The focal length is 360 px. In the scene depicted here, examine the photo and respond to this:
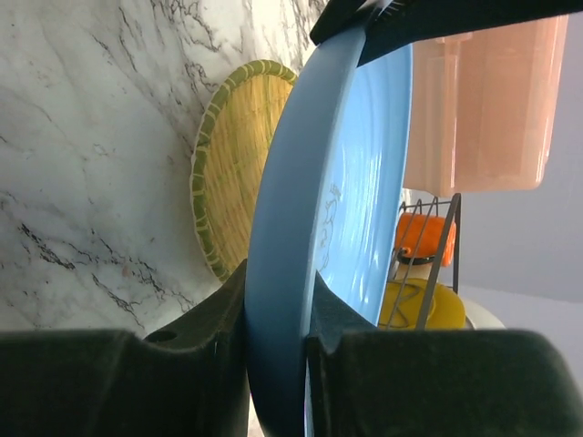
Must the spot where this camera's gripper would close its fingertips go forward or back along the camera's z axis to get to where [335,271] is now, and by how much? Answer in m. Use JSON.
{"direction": "forward", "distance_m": 0.053}

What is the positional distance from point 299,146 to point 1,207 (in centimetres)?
13.1

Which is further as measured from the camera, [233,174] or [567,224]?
[567,224]

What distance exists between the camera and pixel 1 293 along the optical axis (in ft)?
0.471

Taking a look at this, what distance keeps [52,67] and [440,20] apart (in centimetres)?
15.7

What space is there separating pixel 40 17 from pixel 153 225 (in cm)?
10.8

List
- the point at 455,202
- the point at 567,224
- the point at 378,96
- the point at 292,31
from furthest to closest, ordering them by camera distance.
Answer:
the point at 567,224 > the point at 455,202 > the point at 292,31 > the point at 378,96

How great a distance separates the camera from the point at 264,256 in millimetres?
84

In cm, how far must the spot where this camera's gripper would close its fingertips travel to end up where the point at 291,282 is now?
7.0

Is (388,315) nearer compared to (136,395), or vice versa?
(136,395)

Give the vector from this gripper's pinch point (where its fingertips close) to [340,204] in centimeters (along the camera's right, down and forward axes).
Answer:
(3.1, -2.8, 4.5)

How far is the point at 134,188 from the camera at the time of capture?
7.59 inches

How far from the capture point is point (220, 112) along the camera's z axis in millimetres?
217

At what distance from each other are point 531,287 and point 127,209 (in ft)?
3.056

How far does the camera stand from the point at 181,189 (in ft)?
0.727

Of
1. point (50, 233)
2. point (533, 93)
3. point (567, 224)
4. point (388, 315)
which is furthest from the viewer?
point (567, 224)

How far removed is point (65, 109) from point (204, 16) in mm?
113

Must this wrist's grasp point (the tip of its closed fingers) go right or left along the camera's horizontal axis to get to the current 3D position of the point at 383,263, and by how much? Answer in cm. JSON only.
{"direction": "right", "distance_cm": 6.6}

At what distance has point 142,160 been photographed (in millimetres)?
195

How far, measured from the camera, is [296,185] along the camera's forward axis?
8.3 centimetres

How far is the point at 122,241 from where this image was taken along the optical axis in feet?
0.620

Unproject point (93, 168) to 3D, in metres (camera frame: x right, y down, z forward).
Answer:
(-0.097, -0.025, 0.172)

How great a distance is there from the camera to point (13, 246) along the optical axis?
0.478 ft

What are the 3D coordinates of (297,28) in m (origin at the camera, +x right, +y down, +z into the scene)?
(0.003, -0.174, 0.323)

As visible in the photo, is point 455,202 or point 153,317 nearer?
point 153,317

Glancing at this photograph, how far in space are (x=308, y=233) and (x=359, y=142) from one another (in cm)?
13.1

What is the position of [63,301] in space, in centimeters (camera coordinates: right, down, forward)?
(-10.8, 3.8, 16.5)
